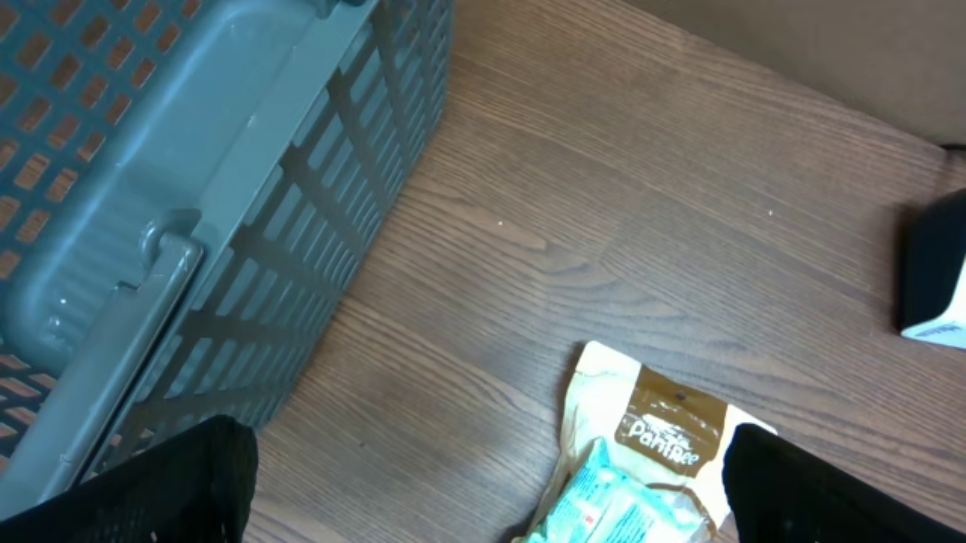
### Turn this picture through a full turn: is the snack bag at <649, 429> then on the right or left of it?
right

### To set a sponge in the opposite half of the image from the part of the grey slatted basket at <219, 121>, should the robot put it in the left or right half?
right

